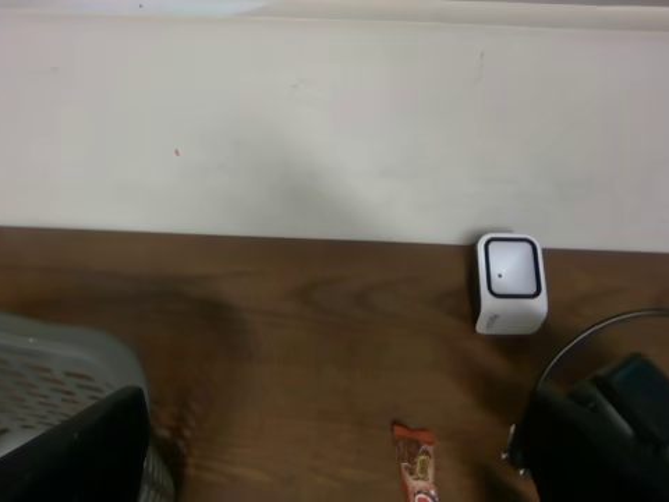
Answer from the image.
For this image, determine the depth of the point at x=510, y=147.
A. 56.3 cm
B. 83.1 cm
A
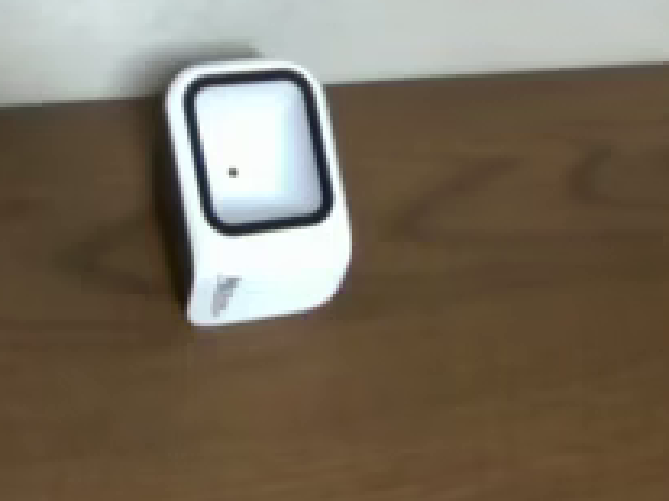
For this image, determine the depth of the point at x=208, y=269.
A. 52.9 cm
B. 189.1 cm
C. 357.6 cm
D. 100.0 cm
A
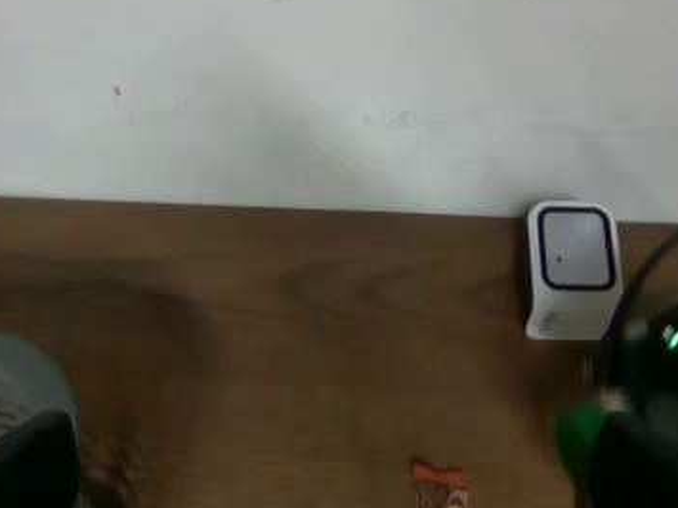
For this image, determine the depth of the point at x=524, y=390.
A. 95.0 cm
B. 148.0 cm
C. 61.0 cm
C
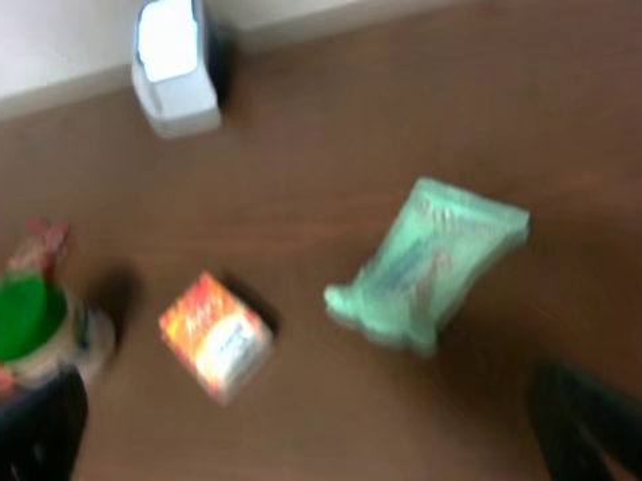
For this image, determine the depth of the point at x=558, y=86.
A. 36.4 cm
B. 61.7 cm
A
